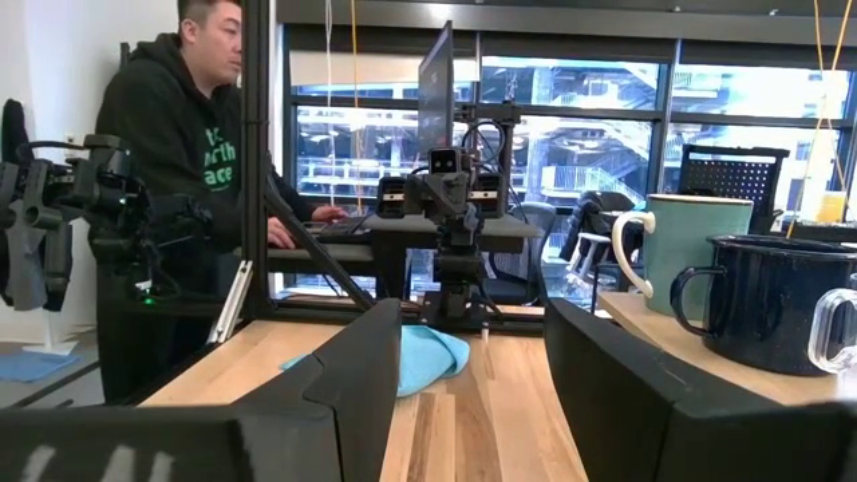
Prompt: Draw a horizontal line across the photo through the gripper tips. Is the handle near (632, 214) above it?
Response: Yes.

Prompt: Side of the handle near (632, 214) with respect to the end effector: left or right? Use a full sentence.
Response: Relative to my fingers, the handle near (632, 214) is on my right.

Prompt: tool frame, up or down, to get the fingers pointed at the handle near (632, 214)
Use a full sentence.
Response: For pointing at the handle near (632, 214), the required vertical shift in the tool frame is down.

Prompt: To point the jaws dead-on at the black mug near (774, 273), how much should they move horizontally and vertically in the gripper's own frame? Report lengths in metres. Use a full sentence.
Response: To line the gripper up with the black mug near (774, 273) in its own frame, it should move 0.228 m right and 0.073 m down.

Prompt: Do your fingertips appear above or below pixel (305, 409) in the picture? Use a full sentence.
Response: In the picture, the fingertips are above pixel (305, 409).

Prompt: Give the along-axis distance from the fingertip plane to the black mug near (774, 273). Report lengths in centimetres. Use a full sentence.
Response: The forward offset of the black mug near (774, 273) from the gripper's fingertips along the gripper's axis is 18.1 cm.

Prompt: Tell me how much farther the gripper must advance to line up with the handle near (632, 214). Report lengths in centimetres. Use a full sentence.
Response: For the fingertips to be even with the handle near (632, 214), the arm must advance 33.7 cm.

